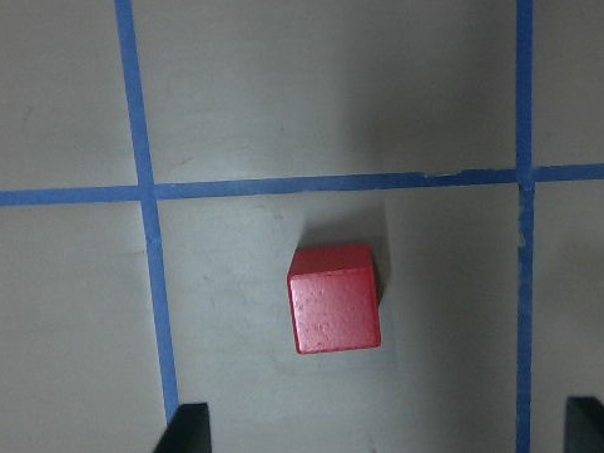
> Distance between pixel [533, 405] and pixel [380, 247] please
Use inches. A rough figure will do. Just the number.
6
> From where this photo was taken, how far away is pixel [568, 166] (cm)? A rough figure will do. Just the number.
35
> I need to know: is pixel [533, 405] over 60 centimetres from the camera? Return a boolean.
false
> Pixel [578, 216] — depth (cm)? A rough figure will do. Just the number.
36
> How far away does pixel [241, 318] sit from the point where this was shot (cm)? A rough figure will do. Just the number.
39
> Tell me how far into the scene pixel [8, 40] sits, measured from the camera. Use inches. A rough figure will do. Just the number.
14
